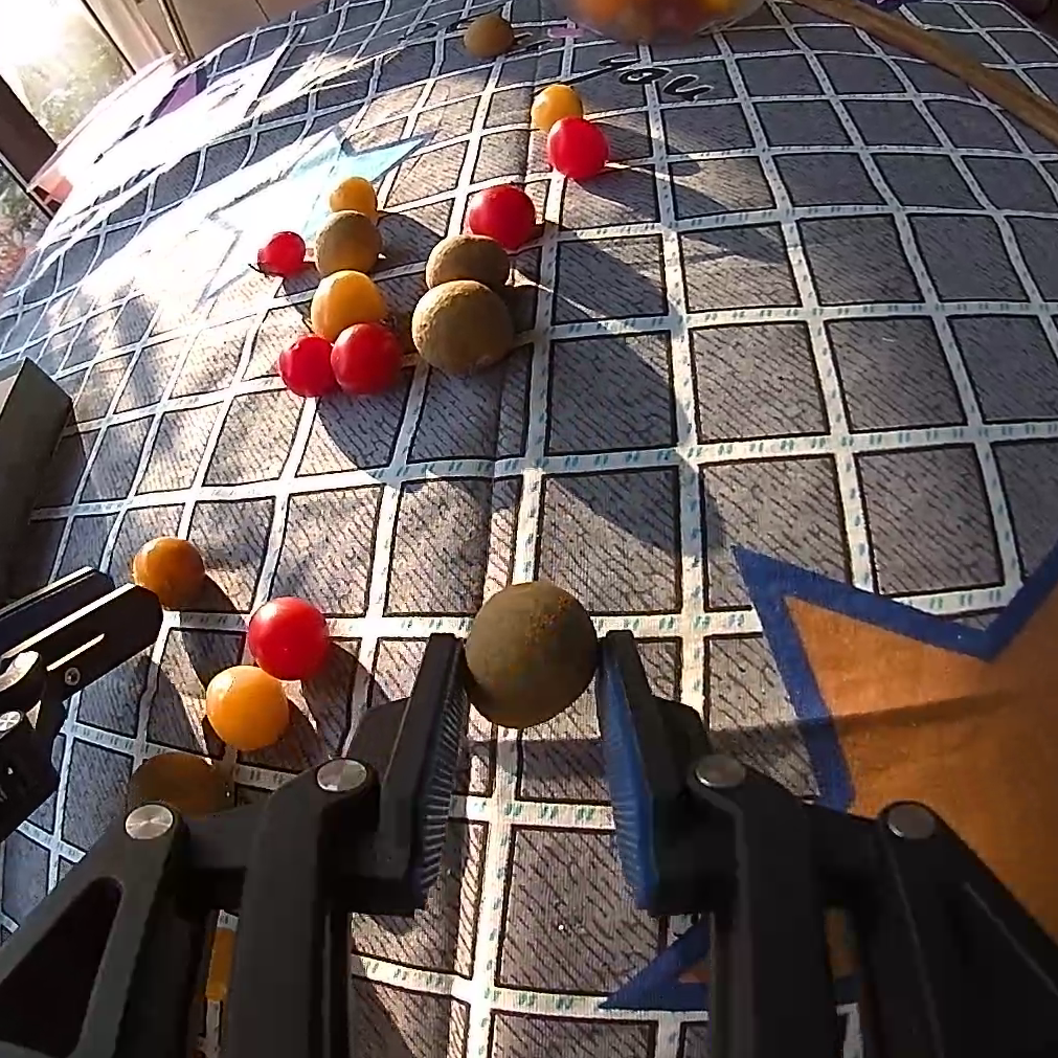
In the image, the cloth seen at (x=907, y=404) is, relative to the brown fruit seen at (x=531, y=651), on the right.
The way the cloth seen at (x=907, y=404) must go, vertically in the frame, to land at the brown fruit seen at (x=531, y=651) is down.
